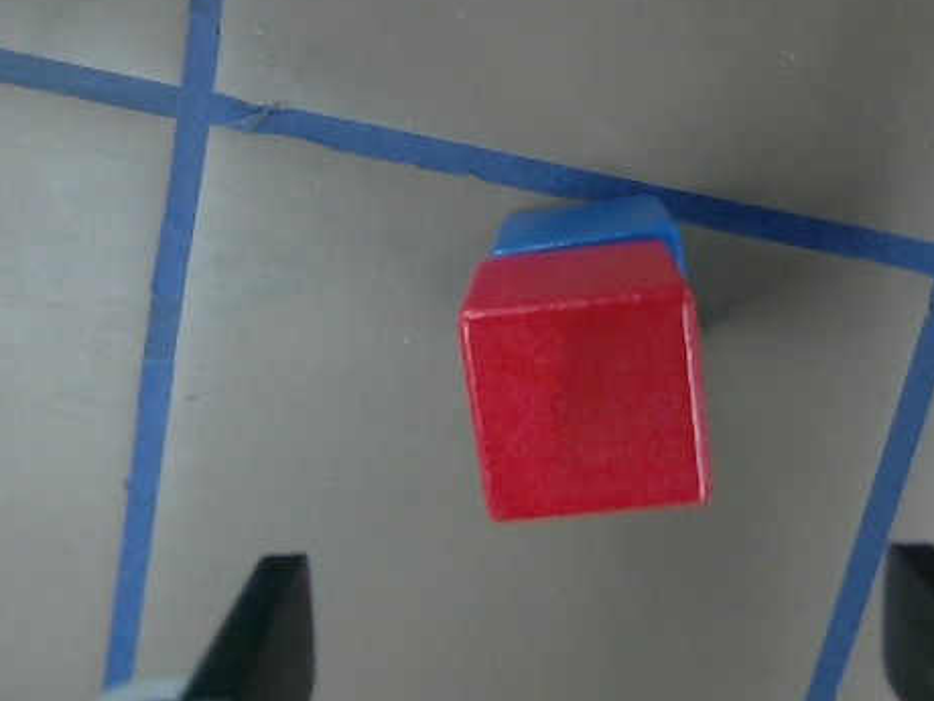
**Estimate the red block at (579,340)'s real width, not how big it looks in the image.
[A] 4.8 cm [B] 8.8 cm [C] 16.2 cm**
A

